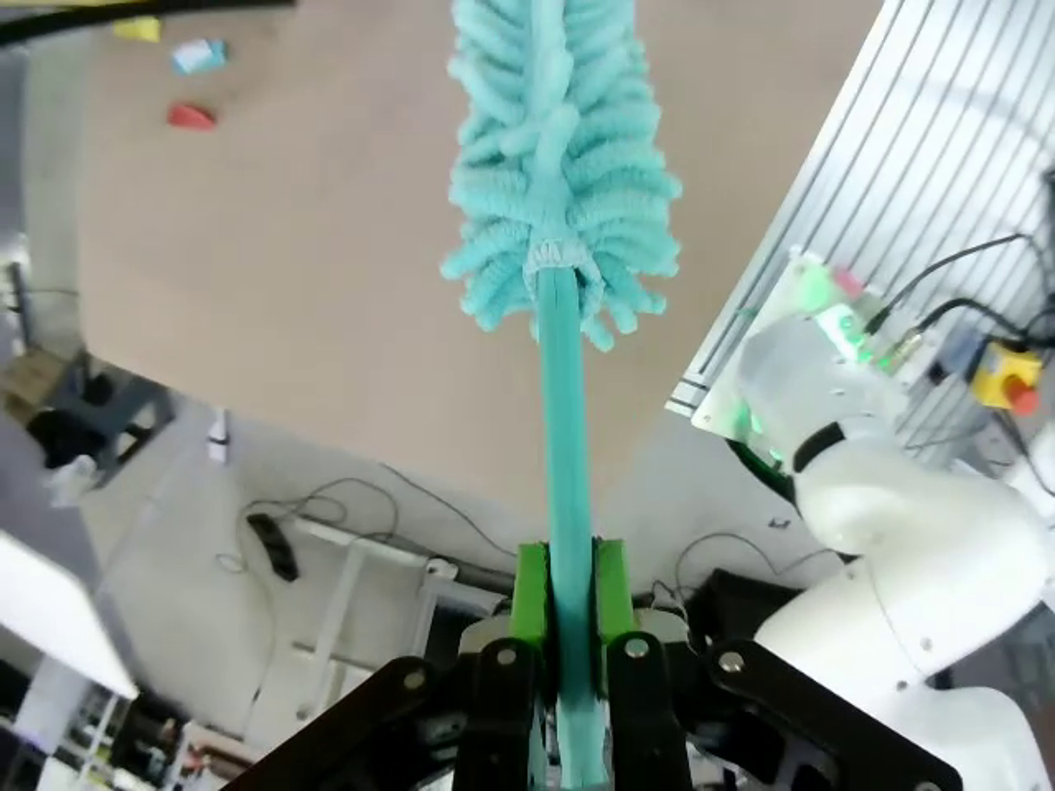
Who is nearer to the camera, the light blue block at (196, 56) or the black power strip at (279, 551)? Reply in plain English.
The light blue block is the nearer one.

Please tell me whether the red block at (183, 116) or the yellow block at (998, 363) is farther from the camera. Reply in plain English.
The yellow block.

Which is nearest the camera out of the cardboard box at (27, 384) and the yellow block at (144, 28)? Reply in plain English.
Closer: the yellow block

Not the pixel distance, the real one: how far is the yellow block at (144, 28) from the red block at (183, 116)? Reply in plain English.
Estimated: 9.3 cm.

